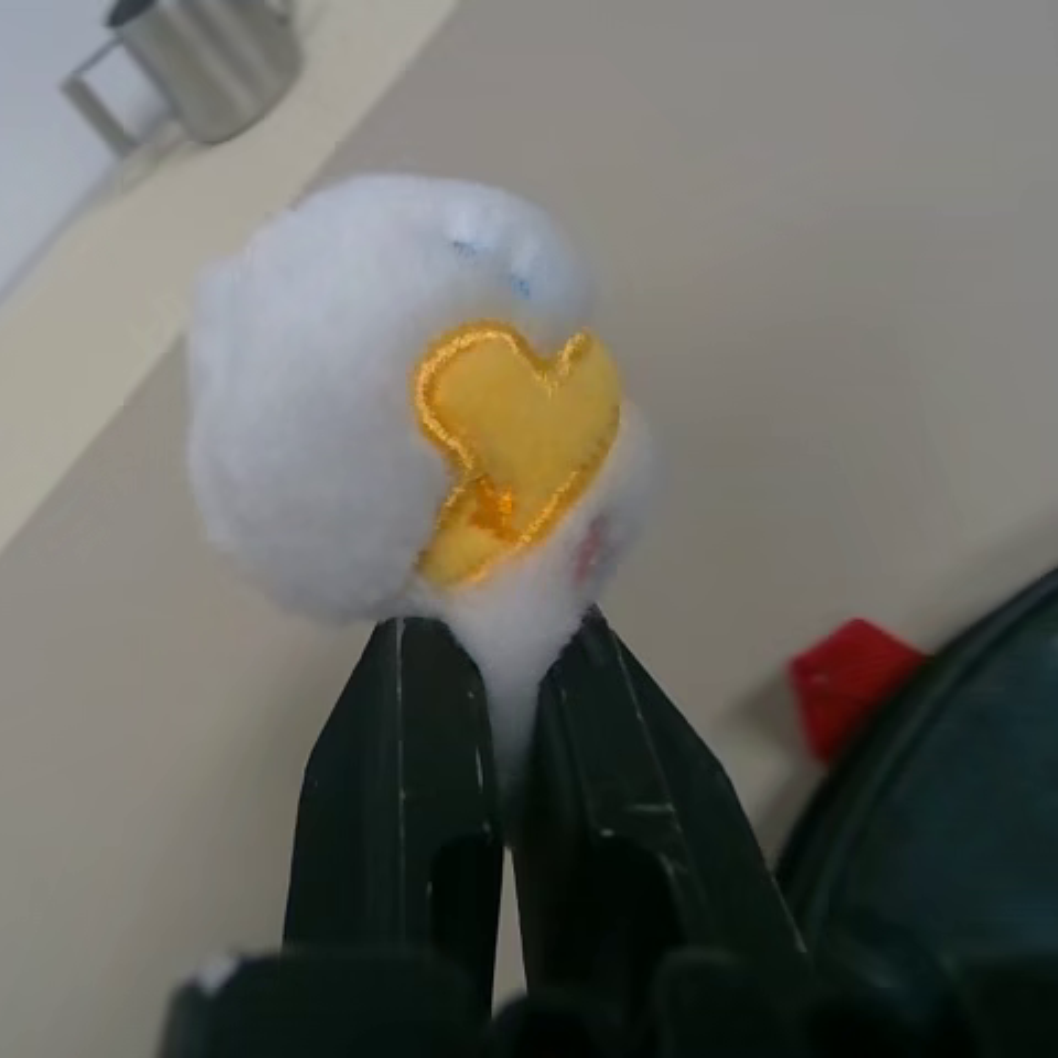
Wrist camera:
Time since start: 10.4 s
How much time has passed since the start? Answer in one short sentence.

10.4 seconds have passed since the start.

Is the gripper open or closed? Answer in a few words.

Mostly closed, pinching something.

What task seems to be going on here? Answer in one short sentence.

The gripper is holding a soft white plush toy above a surface.

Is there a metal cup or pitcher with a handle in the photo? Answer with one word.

Yes

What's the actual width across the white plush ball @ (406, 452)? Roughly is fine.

47 mm

